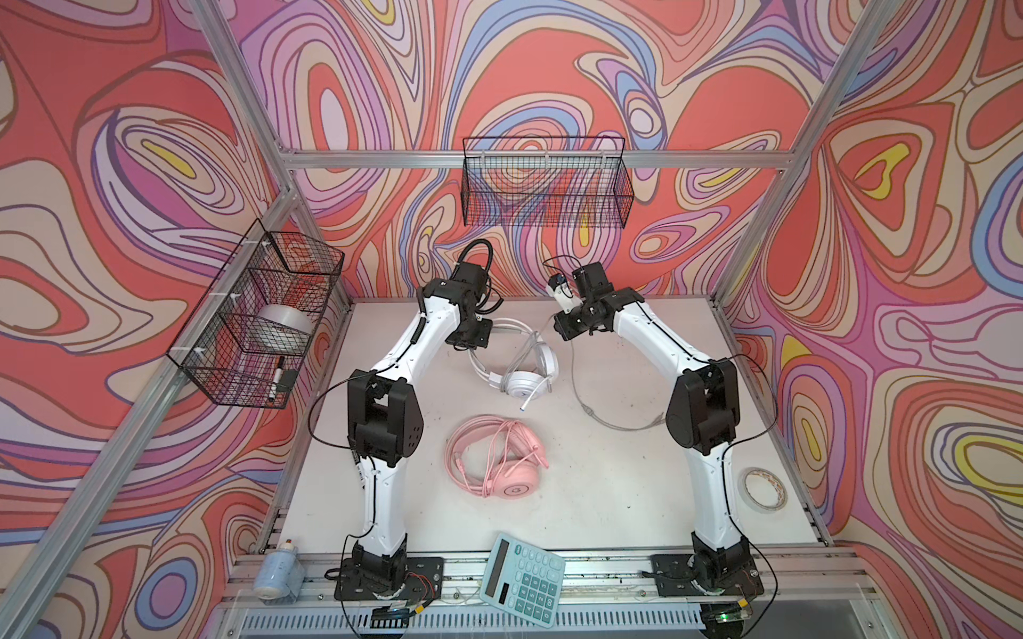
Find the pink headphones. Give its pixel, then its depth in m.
(523, 457), 0.776 m
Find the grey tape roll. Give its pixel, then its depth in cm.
(282, 327), 71.2 cm
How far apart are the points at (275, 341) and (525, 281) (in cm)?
72.4
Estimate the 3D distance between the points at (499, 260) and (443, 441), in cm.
56.0
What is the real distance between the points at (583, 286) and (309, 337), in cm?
54.1
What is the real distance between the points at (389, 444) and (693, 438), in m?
0.444
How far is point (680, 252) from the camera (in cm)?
117.2
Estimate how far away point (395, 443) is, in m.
0.550
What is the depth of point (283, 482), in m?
0.910
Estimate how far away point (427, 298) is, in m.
0.661
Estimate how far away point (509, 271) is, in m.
1.218
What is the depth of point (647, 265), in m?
1.207
